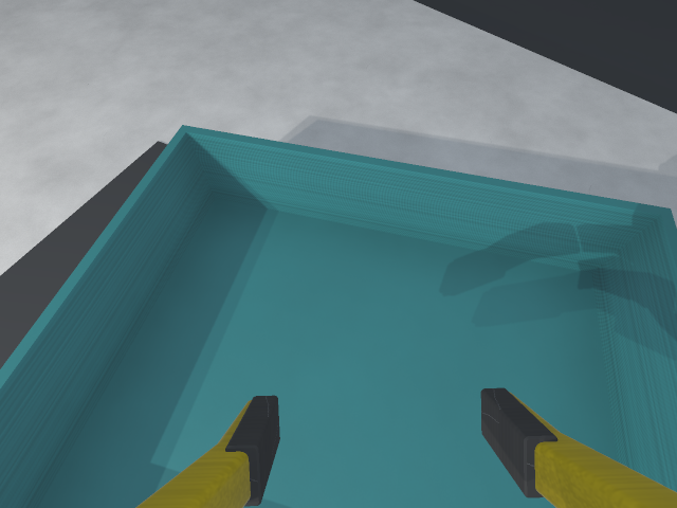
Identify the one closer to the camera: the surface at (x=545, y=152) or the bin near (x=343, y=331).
The bin near (x=343, y=331)
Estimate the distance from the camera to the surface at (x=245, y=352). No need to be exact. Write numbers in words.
Twenty-one centimetres
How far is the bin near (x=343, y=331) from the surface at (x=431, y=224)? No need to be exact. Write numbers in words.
Nine centimetres
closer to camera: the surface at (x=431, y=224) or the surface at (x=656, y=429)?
The surface at (x=656, y=429)
